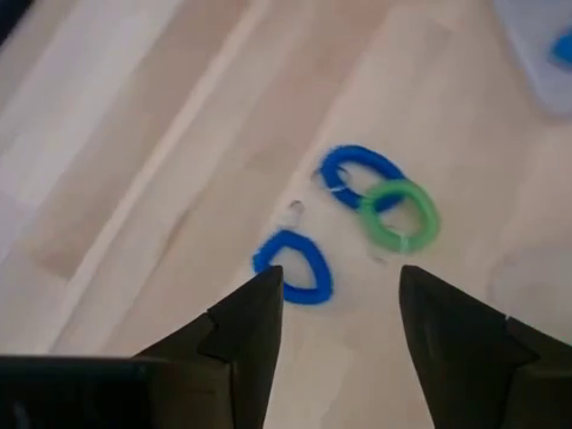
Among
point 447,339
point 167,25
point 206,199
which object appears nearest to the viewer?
point 447,339

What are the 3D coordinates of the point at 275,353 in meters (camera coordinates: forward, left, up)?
(0.095, 0.002, -0.034)

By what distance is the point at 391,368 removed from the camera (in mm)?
240

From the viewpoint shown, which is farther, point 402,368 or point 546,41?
point 546,41

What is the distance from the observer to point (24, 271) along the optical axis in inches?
10.21

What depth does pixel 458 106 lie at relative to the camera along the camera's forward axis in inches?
10.71

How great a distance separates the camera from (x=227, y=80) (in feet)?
0.92

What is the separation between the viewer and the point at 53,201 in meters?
0.27

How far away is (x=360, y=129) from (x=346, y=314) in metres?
0.13

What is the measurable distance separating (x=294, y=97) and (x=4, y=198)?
0.21 metres

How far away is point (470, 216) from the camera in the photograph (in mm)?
256

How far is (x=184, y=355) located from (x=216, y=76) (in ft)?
0.84

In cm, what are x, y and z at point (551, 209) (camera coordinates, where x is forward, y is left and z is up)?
(25.5, -18.0, 0.4)

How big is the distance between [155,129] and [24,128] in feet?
0.31

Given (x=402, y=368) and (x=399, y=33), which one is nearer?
(x=402, y=368)

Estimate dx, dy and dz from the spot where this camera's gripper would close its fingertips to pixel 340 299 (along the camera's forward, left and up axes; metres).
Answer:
(0.139, -0.022, -0.035)

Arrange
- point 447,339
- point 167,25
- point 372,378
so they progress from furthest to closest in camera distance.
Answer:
point 167,25, point 372,378, point 447,339

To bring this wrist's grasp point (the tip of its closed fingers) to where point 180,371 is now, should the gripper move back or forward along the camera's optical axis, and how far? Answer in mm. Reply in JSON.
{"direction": "back", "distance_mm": 68}

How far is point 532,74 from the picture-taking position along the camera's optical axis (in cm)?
27.4

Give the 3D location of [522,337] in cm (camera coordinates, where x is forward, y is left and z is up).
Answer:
(6.5, -4.1, -2.1)

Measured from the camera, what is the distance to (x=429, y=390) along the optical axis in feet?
0.25

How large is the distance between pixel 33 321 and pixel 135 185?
10.9cm

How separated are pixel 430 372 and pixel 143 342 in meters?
0.21

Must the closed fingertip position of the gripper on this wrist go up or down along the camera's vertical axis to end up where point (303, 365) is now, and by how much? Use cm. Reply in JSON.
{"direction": "down", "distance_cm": 7.5}

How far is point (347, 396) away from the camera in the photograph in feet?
0.78

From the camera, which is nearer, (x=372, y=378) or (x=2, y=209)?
(x=372, y=378)

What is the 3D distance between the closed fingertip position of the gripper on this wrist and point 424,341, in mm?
33
